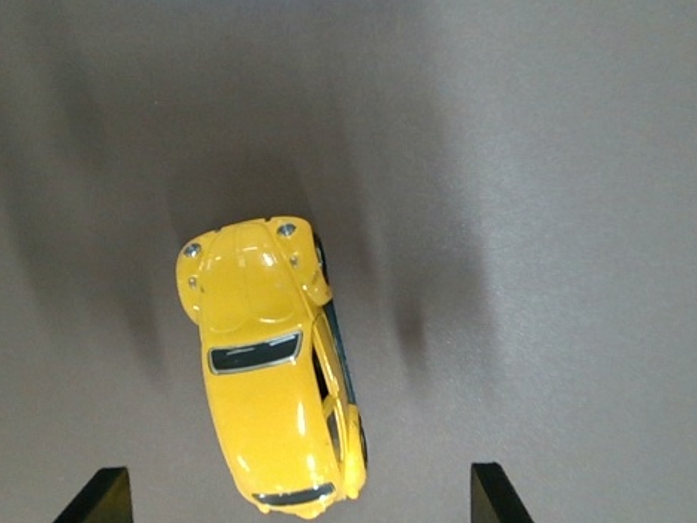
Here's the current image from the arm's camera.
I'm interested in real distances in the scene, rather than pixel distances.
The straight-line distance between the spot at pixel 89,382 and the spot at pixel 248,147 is 0.104 meters.
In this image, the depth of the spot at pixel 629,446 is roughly 0.204 meters.
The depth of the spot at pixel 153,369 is 0.206 meters.
